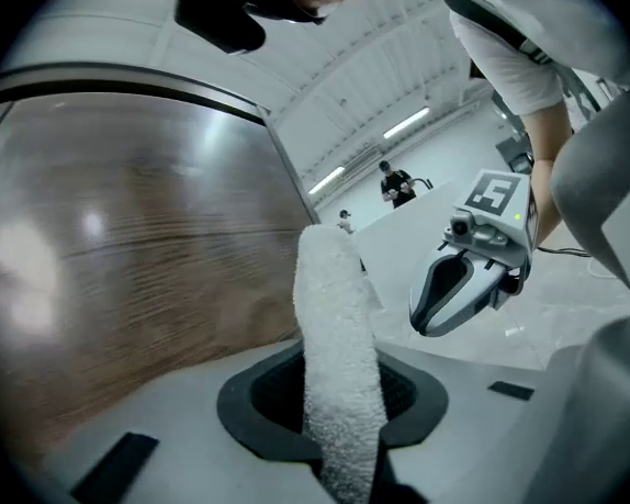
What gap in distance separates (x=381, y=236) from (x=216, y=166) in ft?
3.277

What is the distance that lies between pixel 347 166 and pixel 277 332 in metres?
4.985

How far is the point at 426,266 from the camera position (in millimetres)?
186

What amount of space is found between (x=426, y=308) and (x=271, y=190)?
0.739ft

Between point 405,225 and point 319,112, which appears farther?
point 319,112

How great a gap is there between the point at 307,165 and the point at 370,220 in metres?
2.561

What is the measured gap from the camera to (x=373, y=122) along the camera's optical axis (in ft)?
10.029

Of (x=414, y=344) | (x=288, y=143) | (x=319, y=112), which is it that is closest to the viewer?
(x=414, y=344)

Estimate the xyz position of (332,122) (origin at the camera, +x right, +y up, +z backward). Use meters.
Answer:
(0.298, 2.613, -2.845)

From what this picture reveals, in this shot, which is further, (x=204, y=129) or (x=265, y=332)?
(x=204, y=129)

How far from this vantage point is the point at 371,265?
107.6 centimetres

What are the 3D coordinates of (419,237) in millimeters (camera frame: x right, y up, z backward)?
(603, 86, -848)

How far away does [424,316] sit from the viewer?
0.152 metres

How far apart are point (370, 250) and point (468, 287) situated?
3.155 ft

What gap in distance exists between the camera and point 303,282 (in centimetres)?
8.4

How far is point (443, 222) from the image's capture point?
2.462ft

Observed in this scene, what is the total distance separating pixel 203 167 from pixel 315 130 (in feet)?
12.001

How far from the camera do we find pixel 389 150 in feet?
13.991

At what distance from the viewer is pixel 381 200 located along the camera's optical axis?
4758mm

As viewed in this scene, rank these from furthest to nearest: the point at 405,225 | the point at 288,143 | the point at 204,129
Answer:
the point at 288,143
the point at 405,225
the point at 204,129

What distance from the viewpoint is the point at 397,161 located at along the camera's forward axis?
421.1cm

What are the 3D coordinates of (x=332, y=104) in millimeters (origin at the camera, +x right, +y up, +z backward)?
(255, 2652, -2410)

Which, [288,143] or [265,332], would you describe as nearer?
[265,332]
